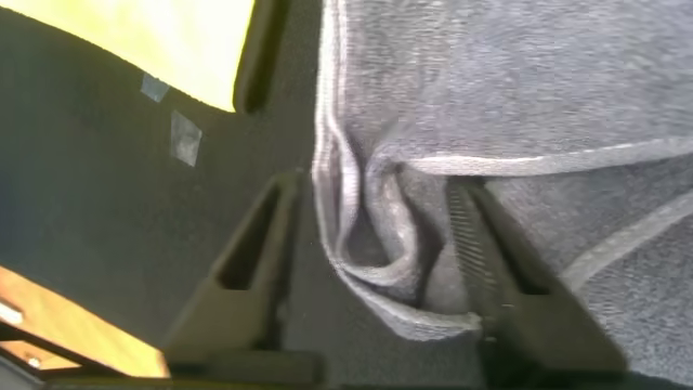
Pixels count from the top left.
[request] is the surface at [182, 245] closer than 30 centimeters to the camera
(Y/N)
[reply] Y.
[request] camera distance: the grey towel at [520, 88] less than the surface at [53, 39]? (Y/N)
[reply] Y.
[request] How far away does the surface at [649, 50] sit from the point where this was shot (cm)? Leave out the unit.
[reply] 10.3
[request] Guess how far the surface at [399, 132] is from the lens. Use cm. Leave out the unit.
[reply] 13.1
